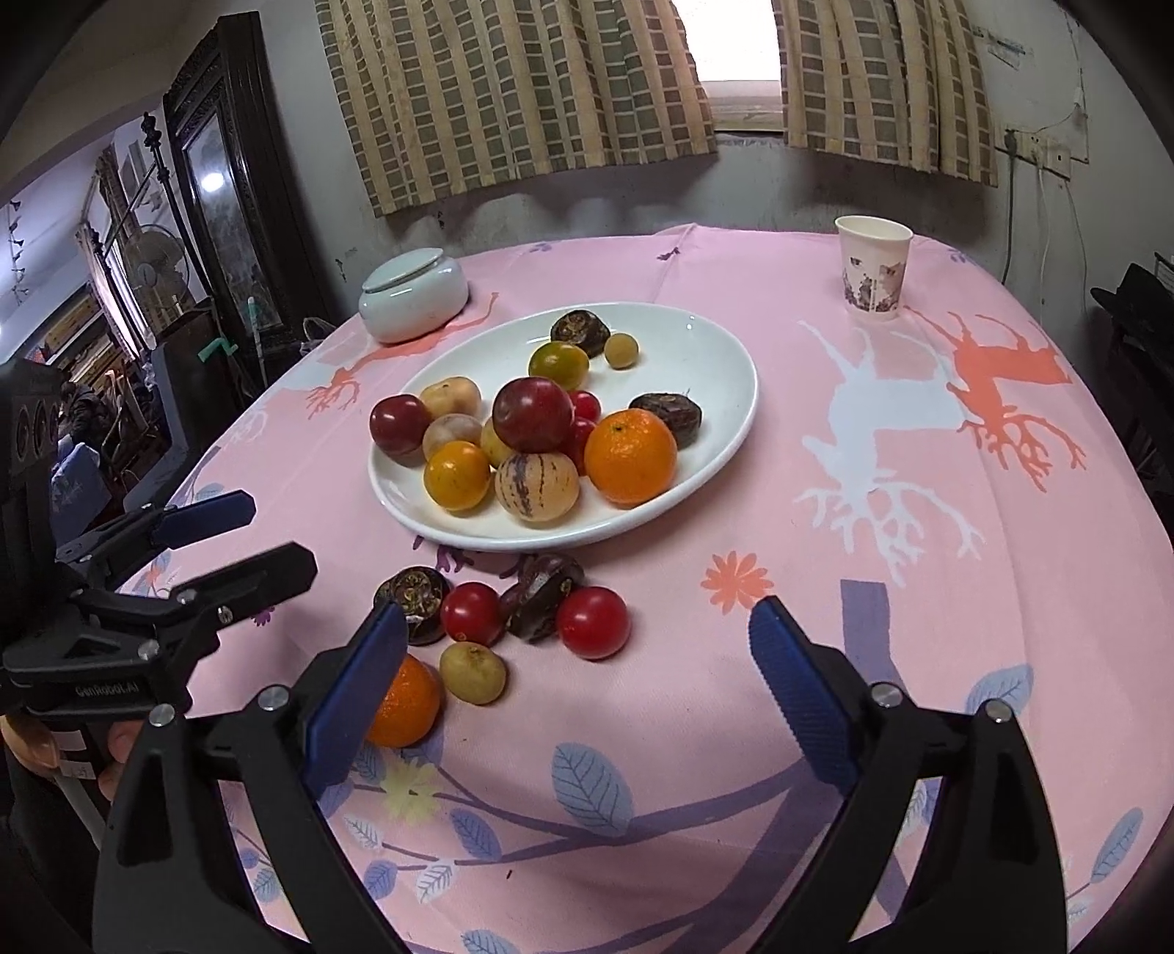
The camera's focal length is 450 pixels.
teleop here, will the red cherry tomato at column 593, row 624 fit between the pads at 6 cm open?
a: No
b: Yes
b: Yes
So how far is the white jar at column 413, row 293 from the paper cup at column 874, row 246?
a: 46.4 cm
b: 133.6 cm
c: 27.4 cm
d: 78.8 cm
a: 46.4 cm
